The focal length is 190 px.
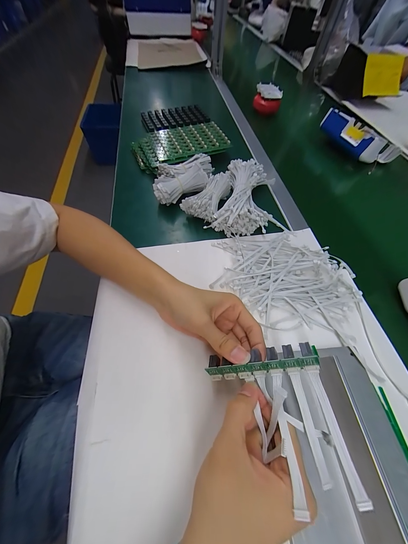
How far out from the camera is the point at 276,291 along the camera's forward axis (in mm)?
297

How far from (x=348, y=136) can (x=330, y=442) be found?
2.430ft

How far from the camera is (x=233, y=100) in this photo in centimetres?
64.9

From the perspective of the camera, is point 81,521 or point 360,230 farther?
point 360,230

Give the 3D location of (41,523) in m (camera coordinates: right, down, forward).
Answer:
(-0.224, 0.348, 0.264)

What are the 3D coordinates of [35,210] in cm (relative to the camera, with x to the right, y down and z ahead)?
(-23.9, -8.7, 27.2)

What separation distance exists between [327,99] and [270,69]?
67.4 centimetres

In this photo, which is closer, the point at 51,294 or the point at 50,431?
the point at 50,431

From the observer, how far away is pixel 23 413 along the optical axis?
311 millimetres

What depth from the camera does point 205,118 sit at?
0.570 meters

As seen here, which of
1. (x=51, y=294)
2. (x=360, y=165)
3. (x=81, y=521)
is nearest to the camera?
(x=81, y=521)

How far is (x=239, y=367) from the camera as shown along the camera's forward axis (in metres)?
0.198

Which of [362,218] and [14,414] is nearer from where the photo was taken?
[14,414]

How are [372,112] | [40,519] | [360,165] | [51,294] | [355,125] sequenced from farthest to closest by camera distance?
[51,294] → [372,112] → [355,125] → [360,165] → [40,519]

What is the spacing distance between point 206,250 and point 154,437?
273mm

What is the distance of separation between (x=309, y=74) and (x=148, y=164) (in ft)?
3.005

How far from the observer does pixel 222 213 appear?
1.108 feet

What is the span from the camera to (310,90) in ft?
2.700

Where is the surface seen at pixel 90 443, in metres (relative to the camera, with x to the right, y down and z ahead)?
(-0.125, 0.188, 0.210)

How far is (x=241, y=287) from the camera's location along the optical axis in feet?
0.992

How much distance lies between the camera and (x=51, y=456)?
27.0cm

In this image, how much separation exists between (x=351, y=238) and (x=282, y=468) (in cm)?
70.7

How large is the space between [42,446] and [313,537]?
35.3 centimetres
